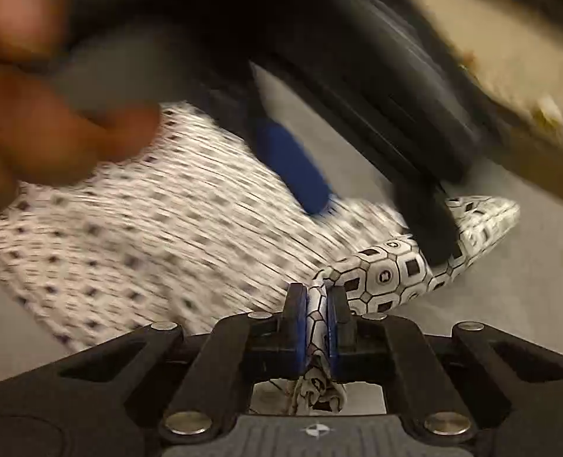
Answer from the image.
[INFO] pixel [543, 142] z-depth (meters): 1.393
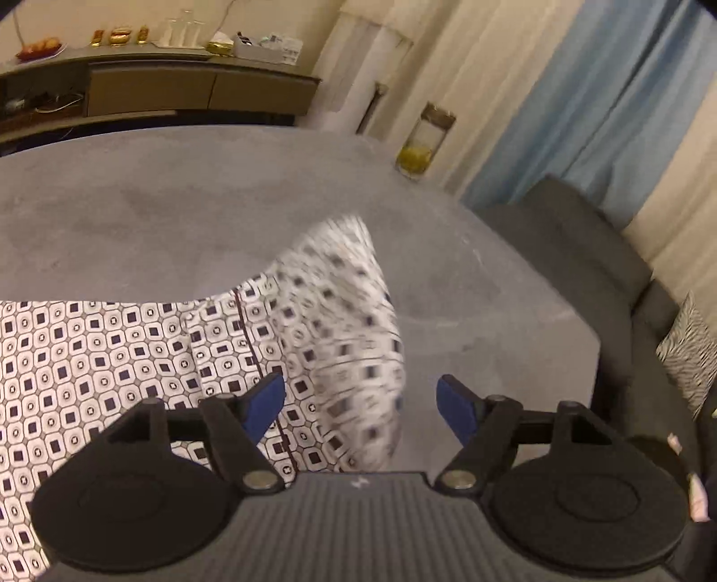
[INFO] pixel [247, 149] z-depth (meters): 0.438
